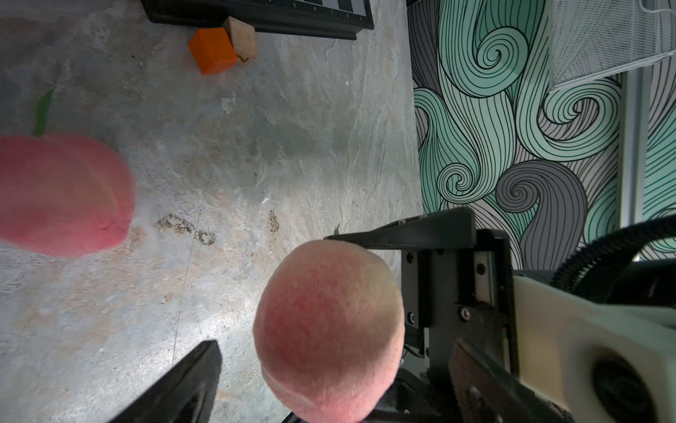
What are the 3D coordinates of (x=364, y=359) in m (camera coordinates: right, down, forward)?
(0.012, 0.053, 0.094)

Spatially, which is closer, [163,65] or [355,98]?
[163,65]

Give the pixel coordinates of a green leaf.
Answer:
(43, 114)

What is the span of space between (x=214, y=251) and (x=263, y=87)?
0.666 ft

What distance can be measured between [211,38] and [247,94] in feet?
0.209

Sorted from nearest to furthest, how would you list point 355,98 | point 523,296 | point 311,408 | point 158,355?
point 311,408 → point 523,296 → point 158,355 → point 355,98

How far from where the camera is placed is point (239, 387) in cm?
28.3

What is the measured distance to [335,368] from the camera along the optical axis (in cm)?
9.1

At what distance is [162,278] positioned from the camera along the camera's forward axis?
228 mm

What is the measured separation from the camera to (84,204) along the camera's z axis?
0.142m

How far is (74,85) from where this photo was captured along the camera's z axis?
0.606 ft

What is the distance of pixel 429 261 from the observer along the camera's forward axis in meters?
0.171

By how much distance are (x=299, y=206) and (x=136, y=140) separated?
195 millimetres

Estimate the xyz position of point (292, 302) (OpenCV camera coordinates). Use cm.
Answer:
(-1.7, 3.5, 10.0)

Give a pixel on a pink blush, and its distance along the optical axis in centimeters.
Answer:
(329, 329), 9.5 centimeters

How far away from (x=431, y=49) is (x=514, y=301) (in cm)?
73.8

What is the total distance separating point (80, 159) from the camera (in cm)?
14.4

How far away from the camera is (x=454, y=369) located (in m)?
0.092

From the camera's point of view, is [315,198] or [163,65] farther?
[315,198]
